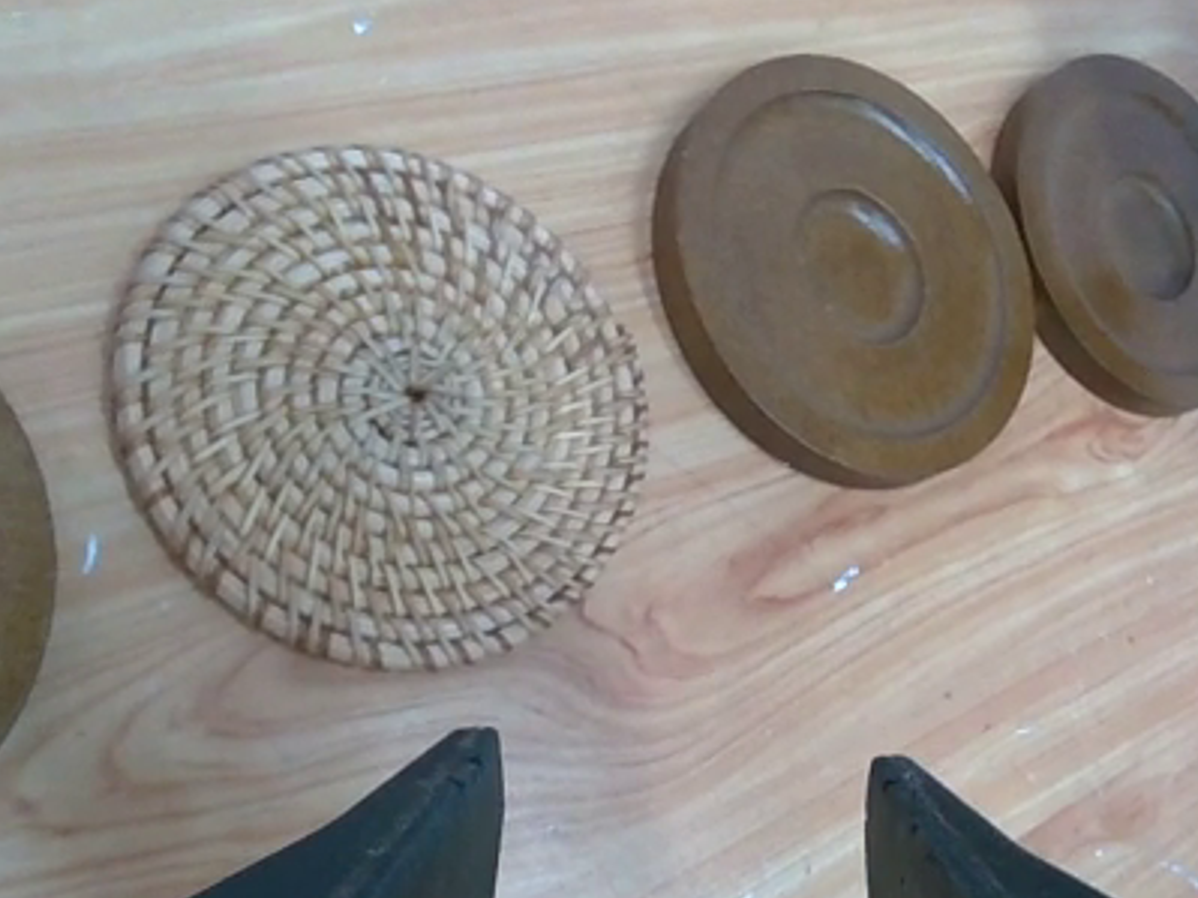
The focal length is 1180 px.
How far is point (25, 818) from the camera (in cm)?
19.7
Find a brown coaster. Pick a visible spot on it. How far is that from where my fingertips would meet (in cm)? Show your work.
Where the fingertips would meet: at (679, 769), depth ≈ 14.9 cm
Brown coaster: at (836, 244), depth ≈ 29.0 cm
Forward = object depth - fingertip depth = 29.0 - 14.9 = 14.1 cm
Right of the fingertips ≈ 3.8 cm
Down from the fingertips ≈ -11.2 cm
Straight-line distance = √(forward² + right² + down²) = √(14.1² + 3.8² + (-11.2)²) = 18.4 cm
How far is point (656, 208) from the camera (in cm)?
27.3
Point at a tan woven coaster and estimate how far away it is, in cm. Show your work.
Pixel: (376, 394)
Opposite edges: (179, 213), (567, 602)
Size in pixels = √((567 - 179)² + (602 - 213)²) = 549 px
Real size ≈ 10.5 cm
Depth = focal length · real size / size in pixels = 1180 · 10.5 / 549 = 22.6 cm
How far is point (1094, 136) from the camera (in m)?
0.342
